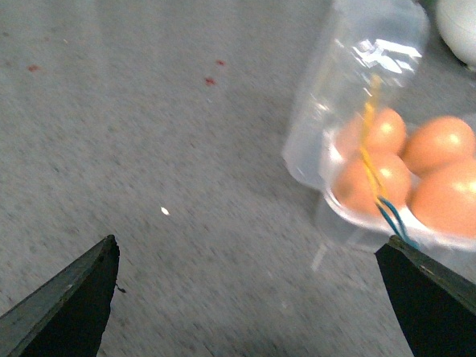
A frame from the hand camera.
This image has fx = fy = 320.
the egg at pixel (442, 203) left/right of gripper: right
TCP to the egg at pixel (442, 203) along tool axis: 2.7 inches
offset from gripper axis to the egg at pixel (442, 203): right: 4.6 inches; down: 1.2 inches
